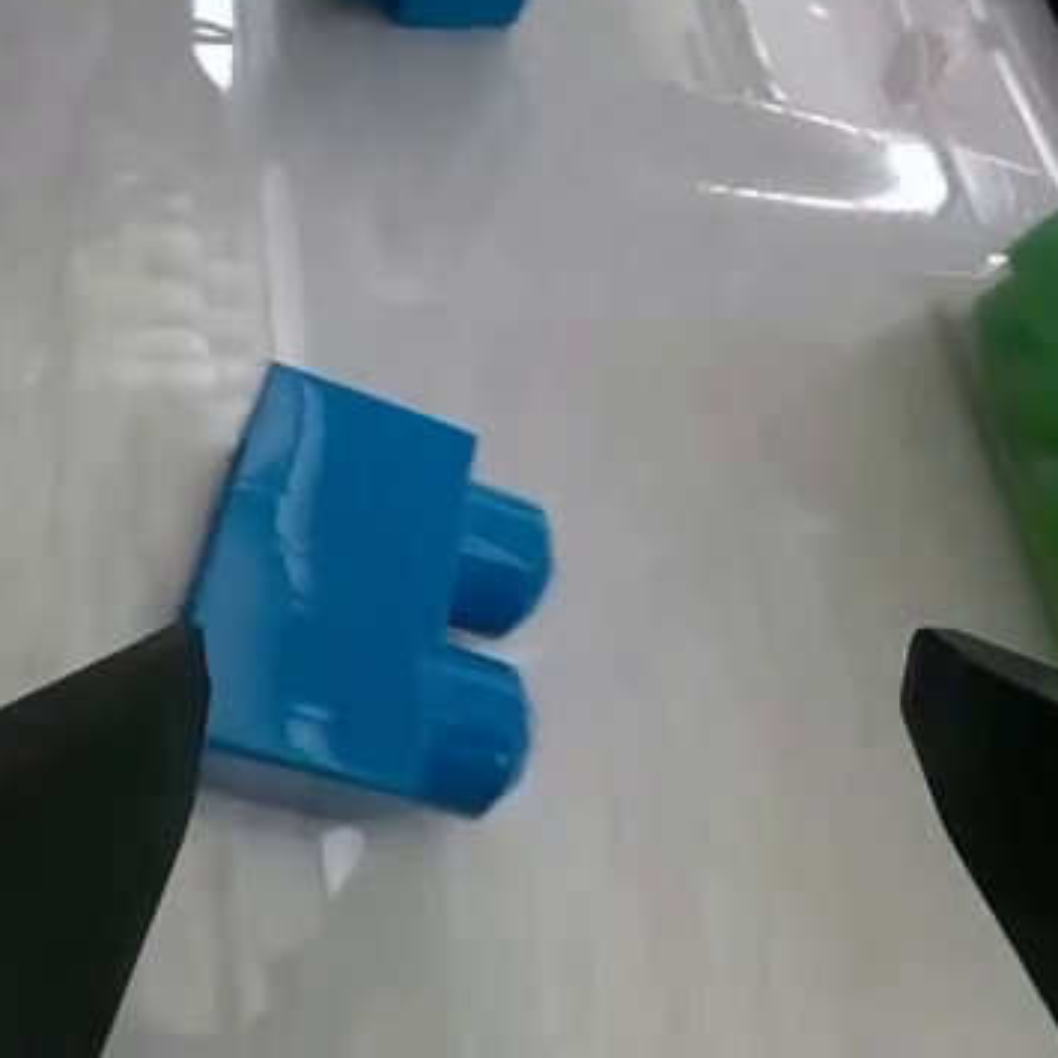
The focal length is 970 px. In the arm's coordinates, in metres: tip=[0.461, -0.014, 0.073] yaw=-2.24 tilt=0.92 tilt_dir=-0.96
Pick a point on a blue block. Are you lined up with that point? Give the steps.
Blue block: pixel (374, 552)
Spot straight below the gripper: (432, 778)
Gap right in the image ~ -0.012 m
Gap up in the image ~ 0.033 m
Image right, in the arm's axes = (cos(yaw), sin(yaw)) = (cos(-2.24), sin(-2.24)) = (-0.620, -0.784)
Image up, in the arm's axes = (-sin(yaw), cos(yaw)) = (0.784, -0.620)
Move = gap right * image right + gap up * image up = -0.012 * (-0.620, -0.784) + 0.033 * (0.784, -0.620) = (0.033, -0.011) m
Goal = tip + move = (0.461, -0.014) + (0.033, -0.011) = (0.494, -0.025) m
Distance to move = sqrt(0.033**2 + (-0.011)**2) = 0.035 m
Lined up (within 0.02 m)? 0.035 >= 0.02, so no
